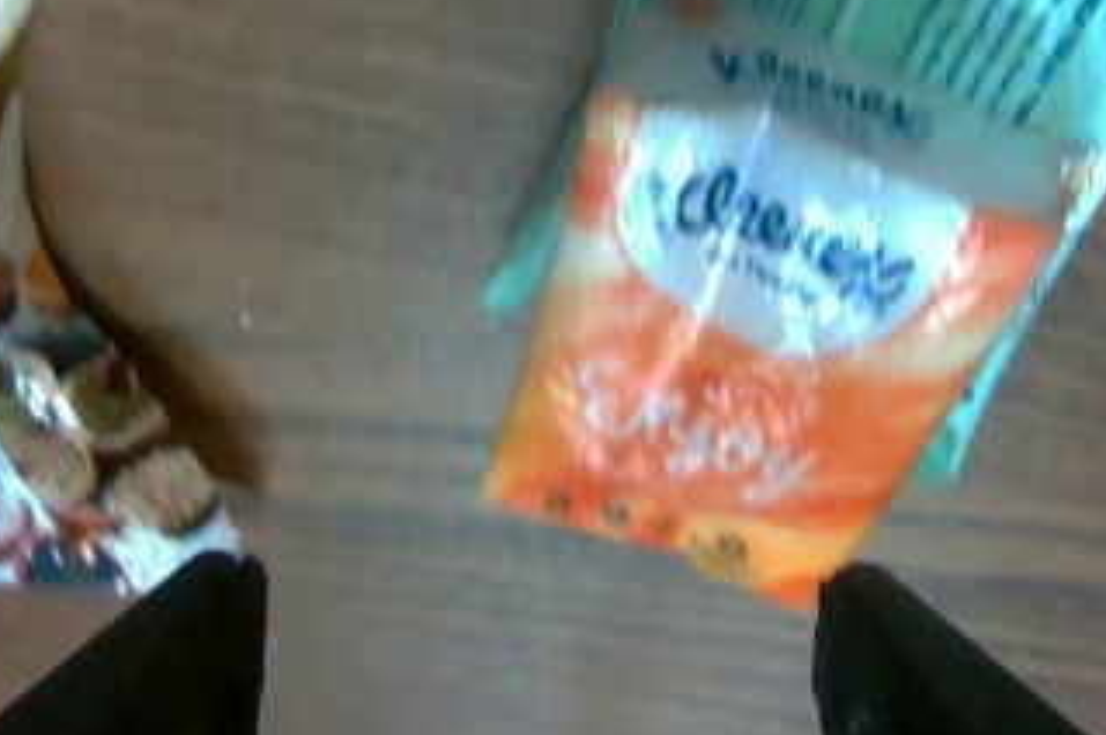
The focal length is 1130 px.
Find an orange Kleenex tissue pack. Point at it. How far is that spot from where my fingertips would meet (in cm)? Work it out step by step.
Where the fingertips would meet: at (546, 616), depth ≈ 9.5 cm
Orange Kleenex tissue pack: at (809, 244), depth ≈ 12.2 cm
Forward = object depth − fingertip depth = 12.2 − 9.5 = 2.7 cm
Right of the fingertips ≈ 2.8 cm
Down from the fingertips ≈ -3.0 cm
Total distance = √(forward² + right² + down²) = √(2.7² + 2.8² + (-3.0)²) = 4.9 cm
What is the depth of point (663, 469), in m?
0.14
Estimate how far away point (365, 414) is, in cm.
21.3
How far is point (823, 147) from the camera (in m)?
0.12
